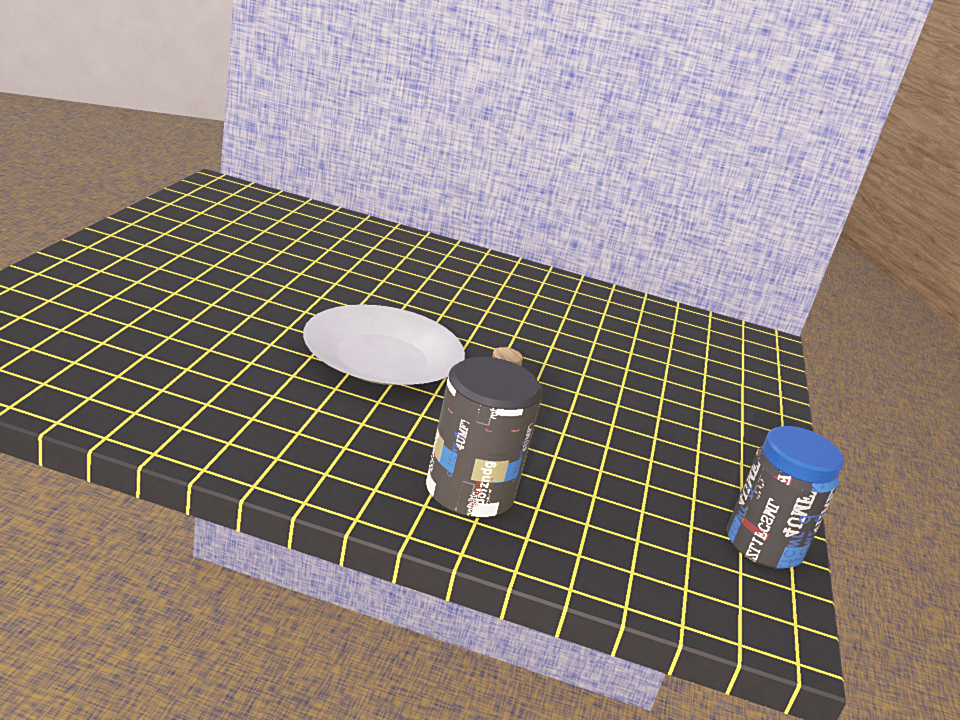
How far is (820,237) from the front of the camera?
1.239 m

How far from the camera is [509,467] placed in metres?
0.747

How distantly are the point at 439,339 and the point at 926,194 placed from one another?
3.346 meters

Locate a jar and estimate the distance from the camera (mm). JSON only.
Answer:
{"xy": [785, 497], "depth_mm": 750}

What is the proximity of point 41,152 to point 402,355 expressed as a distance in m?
2.822

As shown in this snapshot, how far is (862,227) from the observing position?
4.114m

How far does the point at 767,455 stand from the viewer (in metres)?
0.760

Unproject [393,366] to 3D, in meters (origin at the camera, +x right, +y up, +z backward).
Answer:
(-0.084, -0.006, -0.945)

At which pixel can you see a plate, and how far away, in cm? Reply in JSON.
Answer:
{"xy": [383, 344], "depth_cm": 98.0}

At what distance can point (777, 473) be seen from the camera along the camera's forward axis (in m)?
0.751

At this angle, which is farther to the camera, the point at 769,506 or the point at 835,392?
the point at 835,392

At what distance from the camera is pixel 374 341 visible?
982 mm

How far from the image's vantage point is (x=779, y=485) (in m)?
0.749

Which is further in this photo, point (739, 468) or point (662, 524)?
point (739, 468)

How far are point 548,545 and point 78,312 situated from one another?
1.659 ft

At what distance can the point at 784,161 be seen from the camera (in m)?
1.210

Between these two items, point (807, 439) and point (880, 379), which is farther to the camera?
point (880, 379)

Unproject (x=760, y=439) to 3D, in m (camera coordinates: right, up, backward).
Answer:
(0.281, -0.080, -0.970)

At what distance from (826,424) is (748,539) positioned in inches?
80.61
